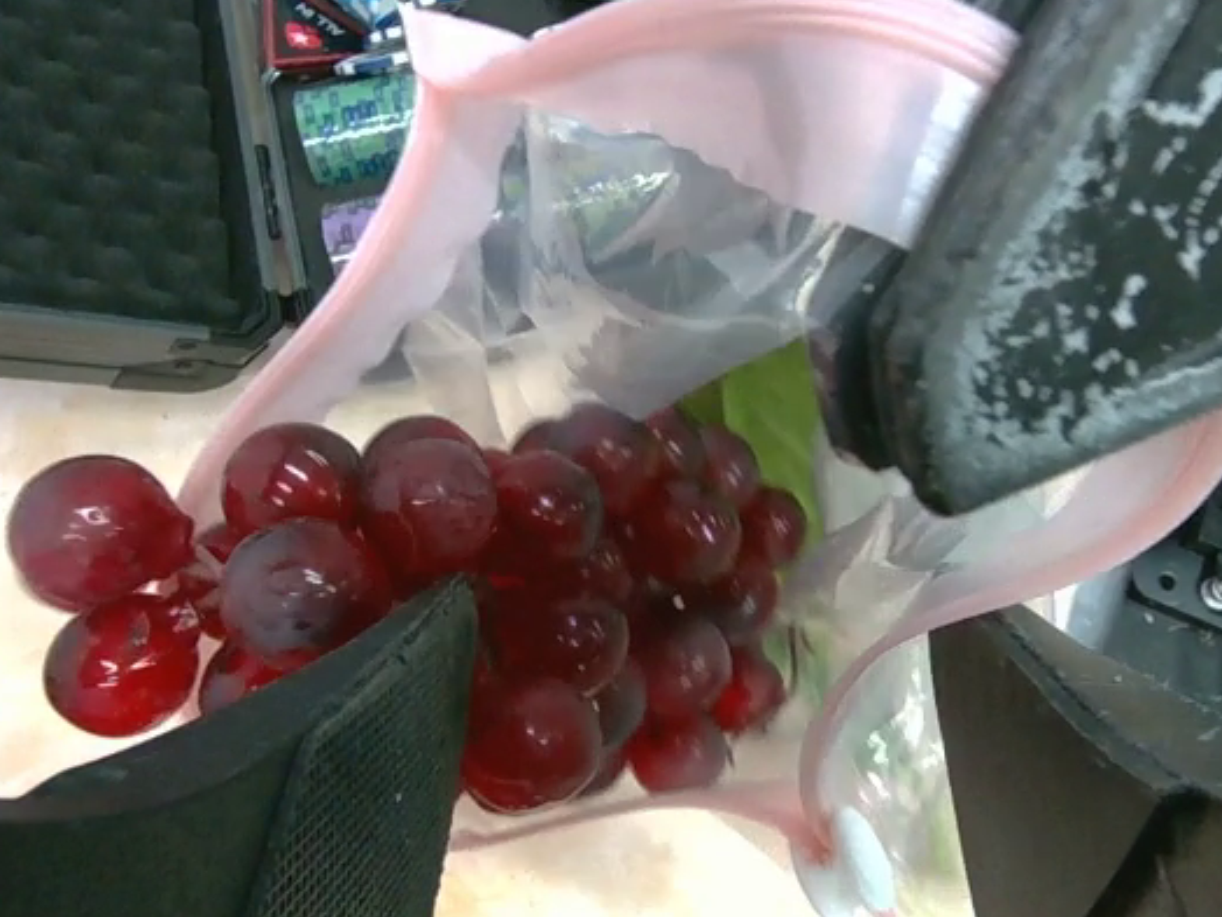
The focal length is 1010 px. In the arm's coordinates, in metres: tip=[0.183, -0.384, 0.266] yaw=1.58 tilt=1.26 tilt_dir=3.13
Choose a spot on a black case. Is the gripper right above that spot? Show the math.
Black case: at (15, 201)
Going straight down, the gripper lands at: (709, 590)
Error right in the image ≈ -0.229 m
Error up in the image ≈ 0.172 m
Image right, in the arm's axes = (cos(yaw), sin(yaw)) = (cos(1.58), sin(1.58)) = (-0.009, 1.000)
Image up, in the arm's axes = (-sin(yaw), cos(yaw)) = (-1.000, -0.009)
Move = error right · image right + error up · image up = -0.229 · (-0.009, 1.000) + 0.172 · (-1.000, -0.009) = (-0.170, -0.231) m
Target = tip + move = (0.183, -0.384) + (-0.170, -0.231) = (0.013, -0.615) m
Distance to move = √((-0.170)² + (-0.231)²) = 0.287 m
Lined up (within 0.02 m)? 0.287 ≥ 0.02, so no
